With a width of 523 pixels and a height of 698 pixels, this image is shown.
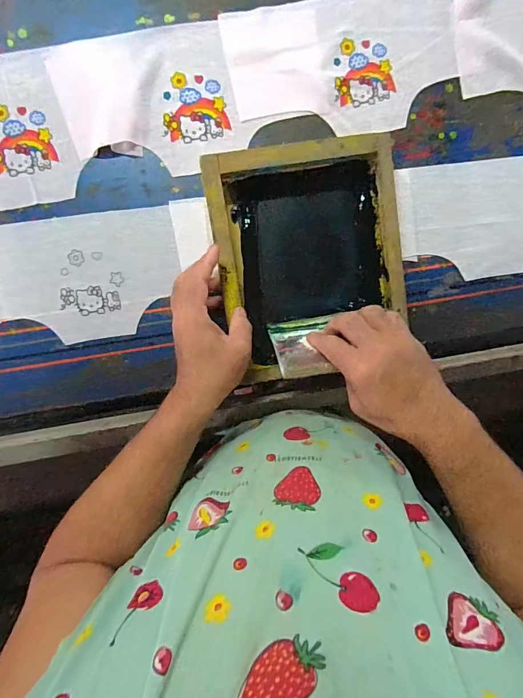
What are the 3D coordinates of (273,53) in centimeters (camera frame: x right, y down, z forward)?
(1.5, -35.7, 45.0)

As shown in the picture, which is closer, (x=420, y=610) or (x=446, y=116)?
(x=420, y=610)

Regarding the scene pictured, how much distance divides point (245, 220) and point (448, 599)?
16.88 inches

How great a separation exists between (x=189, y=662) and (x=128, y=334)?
0.35 meters

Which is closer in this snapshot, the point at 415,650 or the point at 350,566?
the point at 415,650

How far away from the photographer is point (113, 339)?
481 mm

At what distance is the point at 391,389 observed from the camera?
355 mm

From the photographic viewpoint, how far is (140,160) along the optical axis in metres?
0.45

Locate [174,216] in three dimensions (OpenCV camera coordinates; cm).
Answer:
(-10.8, -16.4, 46.3)

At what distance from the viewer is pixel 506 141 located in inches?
19.61

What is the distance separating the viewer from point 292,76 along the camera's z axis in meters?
0.46

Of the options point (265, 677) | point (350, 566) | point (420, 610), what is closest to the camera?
point (265, 677)

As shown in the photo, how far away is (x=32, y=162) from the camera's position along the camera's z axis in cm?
44.3

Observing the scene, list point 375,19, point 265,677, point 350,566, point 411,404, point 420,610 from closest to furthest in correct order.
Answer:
point 265,677 → point 420,610 → point 350,566 → point 411,404 → point 375,19

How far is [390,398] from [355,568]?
151 millimetres

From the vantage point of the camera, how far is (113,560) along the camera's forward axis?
1.202 ft

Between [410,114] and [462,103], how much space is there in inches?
2.74

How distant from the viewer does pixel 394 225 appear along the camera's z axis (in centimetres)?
45.7

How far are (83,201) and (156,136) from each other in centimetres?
11.9

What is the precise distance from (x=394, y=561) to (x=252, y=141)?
46.9 centimetres

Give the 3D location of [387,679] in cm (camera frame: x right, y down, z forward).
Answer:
(7.5, 19.7, 22.2)

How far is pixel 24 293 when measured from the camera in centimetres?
45.7

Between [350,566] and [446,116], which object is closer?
[350,566]
